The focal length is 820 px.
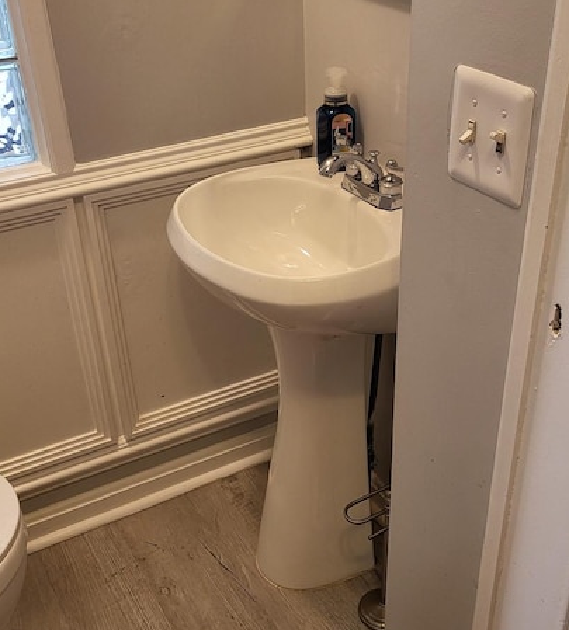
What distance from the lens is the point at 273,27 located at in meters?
1.58

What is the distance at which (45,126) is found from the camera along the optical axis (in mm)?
1448

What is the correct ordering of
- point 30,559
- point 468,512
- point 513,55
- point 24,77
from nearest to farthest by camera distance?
point 513,55 < point 468,512 < point 24,77 < point 30,559

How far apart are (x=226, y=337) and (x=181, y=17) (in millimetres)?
691

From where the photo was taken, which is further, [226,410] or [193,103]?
[226,410]

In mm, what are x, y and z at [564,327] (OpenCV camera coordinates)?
(277, 12, 809)

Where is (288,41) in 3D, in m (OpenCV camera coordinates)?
(0.01, -0.55, 1.60)

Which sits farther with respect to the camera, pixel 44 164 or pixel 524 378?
pixel 44 164

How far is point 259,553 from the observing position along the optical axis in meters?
1.72

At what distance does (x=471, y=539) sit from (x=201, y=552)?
822 mm

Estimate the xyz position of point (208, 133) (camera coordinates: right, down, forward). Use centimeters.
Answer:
(-15, -36, 162)

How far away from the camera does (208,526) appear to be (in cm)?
183

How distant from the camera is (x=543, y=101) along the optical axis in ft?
2.46

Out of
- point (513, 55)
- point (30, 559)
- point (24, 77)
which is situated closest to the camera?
point (513, 55)

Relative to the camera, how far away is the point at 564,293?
80 cm

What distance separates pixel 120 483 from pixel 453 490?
975 millimetres

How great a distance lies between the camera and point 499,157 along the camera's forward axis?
32.4 inches

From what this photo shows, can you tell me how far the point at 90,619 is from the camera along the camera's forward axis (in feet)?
5.39

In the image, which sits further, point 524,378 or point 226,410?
point 226,410

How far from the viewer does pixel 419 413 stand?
1107 millimetres

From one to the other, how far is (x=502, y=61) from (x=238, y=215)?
2.62 ft

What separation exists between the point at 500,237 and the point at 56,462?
119cm

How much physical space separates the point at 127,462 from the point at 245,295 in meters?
0.78
